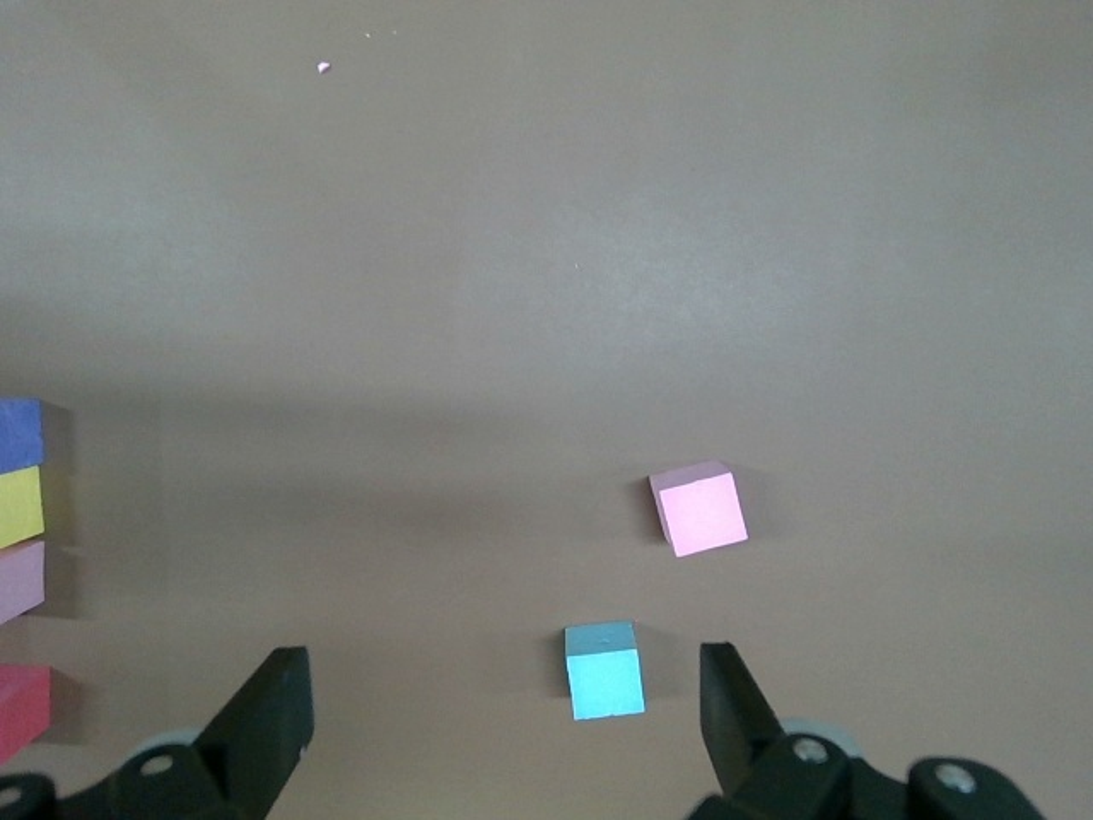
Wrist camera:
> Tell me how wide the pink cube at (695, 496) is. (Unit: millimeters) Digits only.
65
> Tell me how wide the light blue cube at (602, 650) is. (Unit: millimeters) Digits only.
60
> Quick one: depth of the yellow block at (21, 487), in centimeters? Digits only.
57.7
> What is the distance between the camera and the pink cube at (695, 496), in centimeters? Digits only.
54.5
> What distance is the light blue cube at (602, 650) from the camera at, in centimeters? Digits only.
57.5
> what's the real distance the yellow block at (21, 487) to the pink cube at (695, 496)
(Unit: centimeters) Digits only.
58.7
